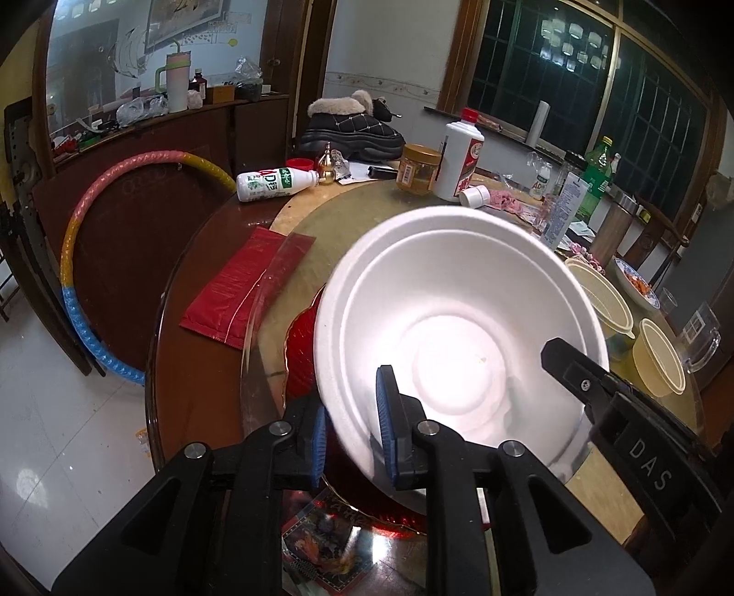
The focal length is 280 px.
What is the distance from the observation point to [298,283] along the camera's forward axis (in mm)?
297

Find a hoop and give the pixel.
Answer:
(78, 257)

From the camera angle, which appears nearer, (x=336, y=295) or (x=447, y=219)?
(x=336, y=295)

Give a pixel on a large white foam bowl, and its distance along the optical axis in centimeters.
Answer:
(459, 349), 15.1 centimeters

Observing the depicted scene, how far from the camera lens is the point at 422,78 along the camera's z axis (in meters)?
1.248

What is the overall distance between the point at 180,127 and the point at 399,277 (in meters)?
1.133

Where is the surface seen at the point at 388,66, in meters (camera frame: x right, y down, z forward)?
(0.216, -1.429, 1.277)

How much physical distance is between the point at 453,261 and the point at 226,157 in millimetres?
1270

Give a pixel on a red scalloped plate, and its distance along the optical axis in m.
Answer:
(303, 349), 0.157 m

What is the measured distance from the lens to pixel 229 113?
94.2 centimetres

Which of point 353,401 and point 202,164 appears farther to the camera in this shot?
point 202,164

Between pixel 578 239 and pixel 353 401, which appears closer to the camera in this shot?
pixel 353 401

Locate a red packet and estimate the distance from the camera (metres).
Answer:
(239,284), 0.277 metres

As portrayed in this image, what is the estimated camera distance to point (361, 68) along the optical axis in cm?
134.5

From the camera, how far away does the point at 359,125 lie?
1.804 ft

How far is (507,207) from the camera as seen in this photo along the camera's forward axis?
504 millimetres

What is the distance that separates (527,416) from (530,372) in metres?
0.027

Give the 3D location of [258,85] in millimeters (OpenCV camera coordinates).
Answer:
(-438, -995, 980)

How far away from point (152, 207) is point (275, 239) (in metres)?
0.811

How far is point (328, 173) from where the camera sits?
1.688 feet

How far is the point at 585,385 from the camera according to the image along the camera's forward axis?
92mm
